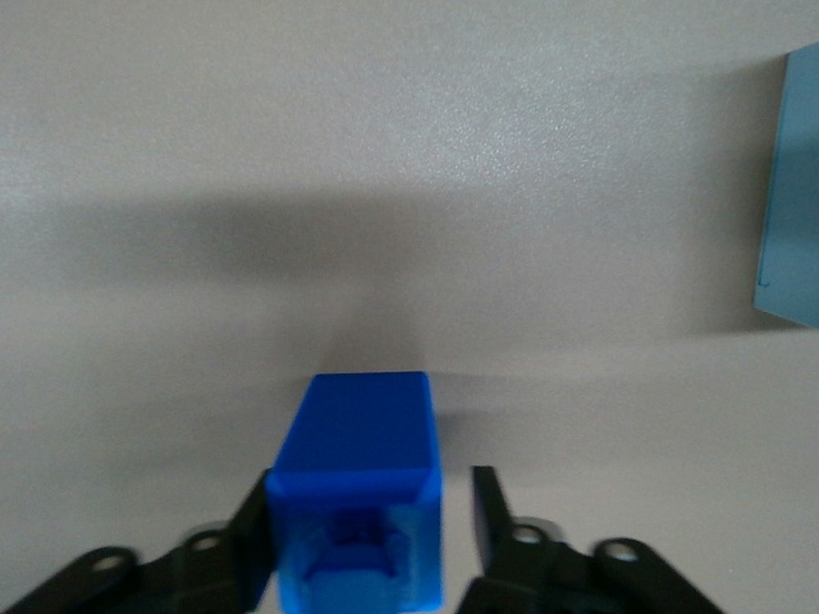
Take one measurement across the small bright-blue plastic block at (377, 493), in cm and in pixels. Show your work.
Physical span: about 4.3 cm
Opposite edges: (268, 493), (440, 493)
Span in pixels = 440 - 268 = 172 px
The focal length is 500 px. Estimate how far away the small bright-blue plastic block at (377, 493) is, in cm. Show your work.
Depth = focal length * physical span / span in pixels = 500 * 4.3 / 172 = 12.5 cm
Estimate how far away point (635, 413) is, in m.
0.196
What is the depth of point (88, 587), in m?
0.092
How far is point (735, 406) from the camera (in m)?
0.197
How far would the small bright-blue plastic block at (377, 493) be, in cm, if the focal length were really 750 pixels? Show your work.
Depth = focal length * physical span / span in pixels = 750 * 4.3 / 172 = 18.8 cm
